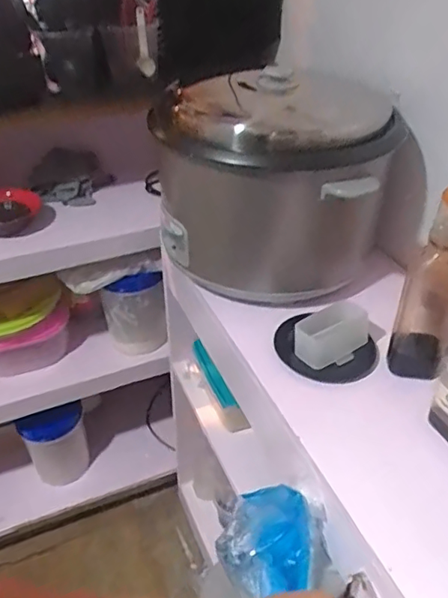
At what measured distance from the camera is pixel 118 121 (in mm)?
1052

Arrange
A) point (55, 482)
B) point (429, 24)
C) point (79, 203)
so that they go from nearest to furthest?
point (429, 24) < point (79, 203) < point (55, 482)

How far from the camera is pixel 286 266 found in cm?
80.0

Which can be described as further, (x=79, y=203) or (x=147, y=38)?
(x=79, y=203)

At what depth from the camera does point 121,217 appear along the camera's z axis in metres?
1.048

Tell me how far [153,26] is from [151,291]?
0.505 m

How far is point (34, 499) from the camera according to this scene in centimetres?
135.4

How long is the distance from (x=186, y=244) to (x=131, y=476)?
33.59 inches

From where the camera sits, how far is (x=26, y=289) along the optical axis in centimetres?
106.1

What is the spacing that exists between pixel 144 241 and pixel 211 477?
0.697 metres

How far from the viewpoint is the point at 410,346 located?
2.318 feet

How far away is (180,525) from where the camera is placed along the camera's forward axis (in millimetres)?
1426

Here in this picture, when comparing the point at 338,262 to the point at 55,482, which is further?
the point at 55,482

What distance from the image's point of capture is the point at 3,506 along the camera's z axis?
133.1cm

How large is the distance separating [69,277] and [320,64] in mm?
610

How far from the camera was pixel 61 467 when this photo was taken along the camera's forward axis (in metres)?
1.403

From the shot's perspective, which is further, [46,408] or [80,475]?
[80,475]

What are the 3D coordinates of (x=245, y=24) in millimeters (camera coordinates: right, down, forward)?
(44, -568, 1104)

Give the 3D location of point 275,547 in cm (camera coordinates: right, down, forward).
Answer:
(5.7, 27.3, 58.5)

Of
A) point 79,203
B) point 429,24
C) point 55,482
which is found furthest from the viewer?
point 55,482

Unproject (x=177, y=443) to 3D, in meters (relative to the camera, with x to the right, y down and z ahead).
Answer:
(-0.122, 0.380, 1.411)

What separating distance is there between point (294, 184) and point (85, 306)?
2.816 feet

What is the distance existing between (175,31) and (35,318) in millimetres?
632
